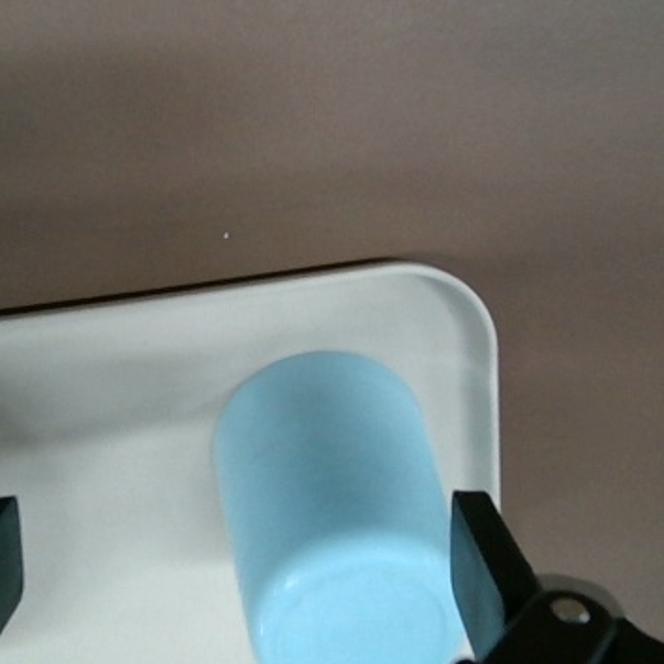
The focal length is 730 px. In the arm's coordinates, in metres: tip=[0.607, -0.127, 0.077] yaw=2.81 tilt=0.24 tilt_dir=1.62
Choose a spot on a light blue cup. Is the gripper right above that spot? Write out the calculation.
Light blue cup: pixel (327, 473)
Going straight down, the gripper lands at: (231, 346)
Error right in the picture ≈ 0.024 m
Error up in the picture ≈ -0.013 m
Picture right, in the arm's axes = (cos(yaw), sin(yaw)) = (cos(2.81), sin(2.81)) = (-0.946, 0.326)
Picture up, in the arm's axes = (-sin(yaw), cos(yaw)) = (-0.326, -0.946)
Move = error right × picture right + error up × picture up = 0.024 × (-0.946, 0.326) + (-0.013) × (-0.326, -0.946) = (-0.018, 0.020) m
Goal = tip + move = (0.607, -0.127) + (-0.018, 0.020) = (0.589, -0.107) m
Distance to move = √((-0.018)² + 0.020²) = 0.027 m
Lined up (within 0.02 m)? 0.027 ≥ 0.02, so no
